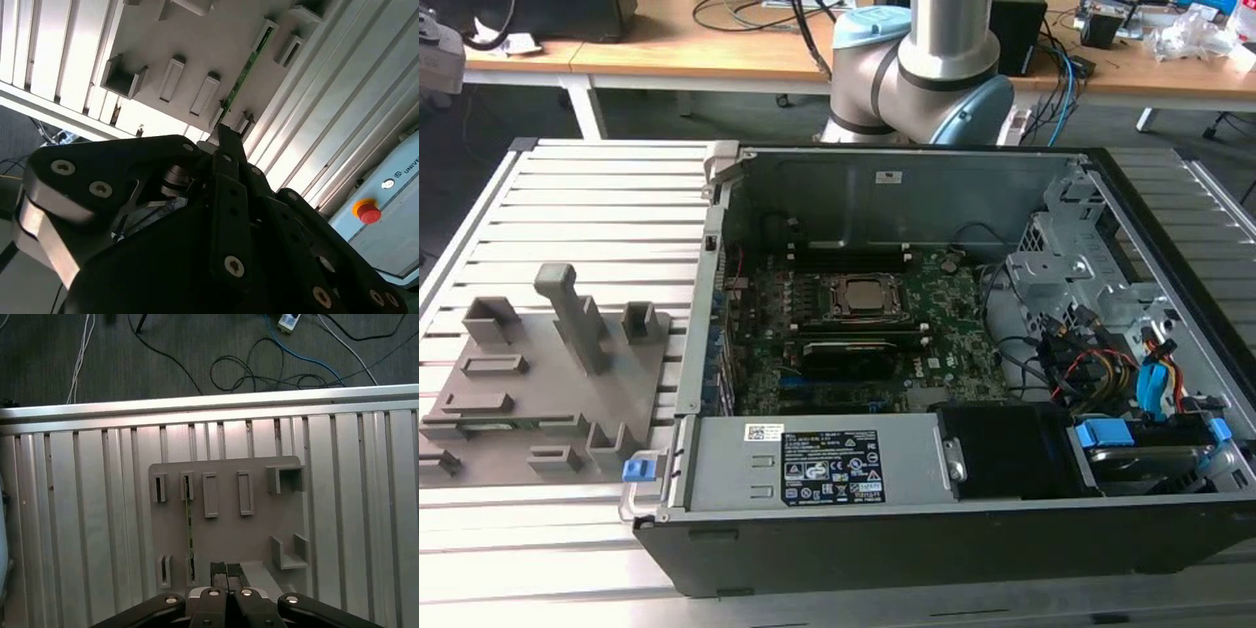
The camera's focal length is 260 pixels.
From where the picture was taken, the red button @ (368,212) is about 366 millimetres away.
The distance separating the spot at pixel (294,36) and the red button @ (368,212) is roughly 265 millimetres.
Measured from the camera, the spot at pixel (43,282) sits behind the spot at pixel (195,260) by 1422 millimetres.
The distance from the camera to the spot at pixel (403,147) is 339 millimetres.
Along the camera's viewing axis, the spot at pixel (201,130) is 365 millimetres out.
The distance from the camera to the spot at pixel (294,36) is 282 millimetres.
The real-world distance between the spot at pixel (403,147) and the spot at pixel (126,175) is approximately 382 millimetres.
